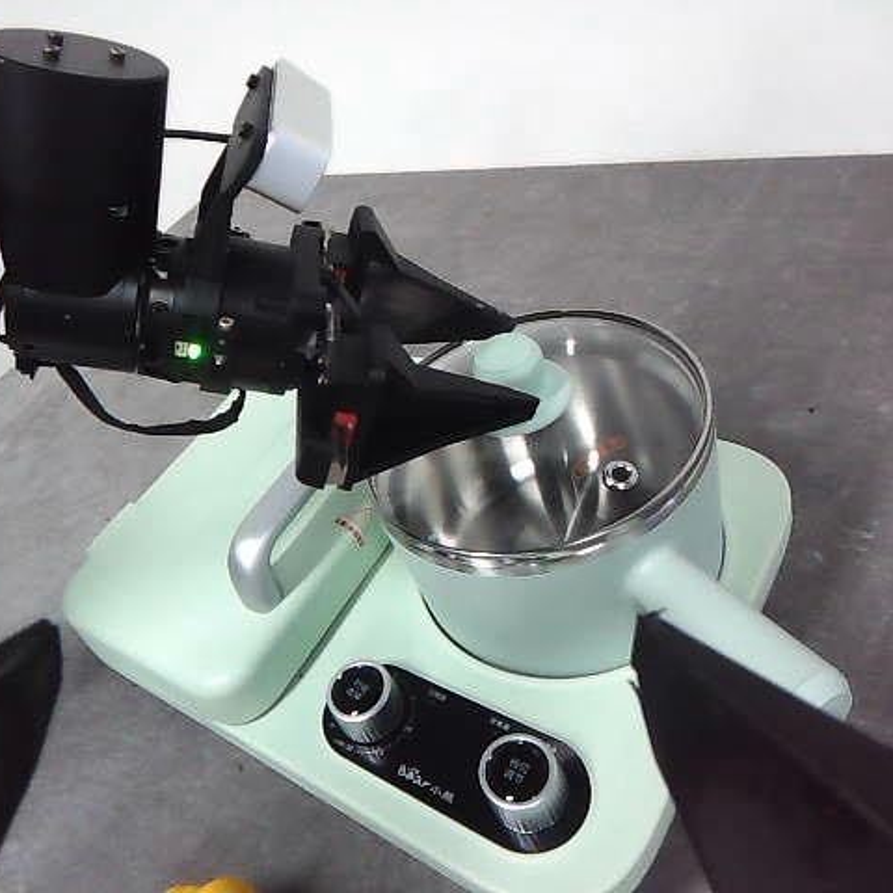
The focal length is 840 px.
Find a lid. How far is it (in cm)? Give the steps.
Location: (626, 426)
Endpoints: (382, 511), (701, 373)
Size in pixels = sqrt((701 - 382)^2 + (511 - 373)^2) = 348 px
Physical size: about 15.1 cm
Depth = focal length * physical size / size in pixels = 840 * 15.1 / 348 = 36.4 cm
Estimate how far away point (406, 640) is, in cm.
43.2
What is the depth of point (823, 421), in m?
0.50
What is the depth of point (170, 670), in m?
0.43
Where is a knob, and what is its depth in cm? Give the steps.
Location: (523, 782)
Endpoints: (485, 798), (560, 768)
Size in pixels = sqrt((560 - 485)^2 + (798 - 768)^2) = 81 px
Physical size: about 3.2 cm
Depth = focal length * physical size / size in pixels = 840 * 3.2 / 81 = 33.2 cm
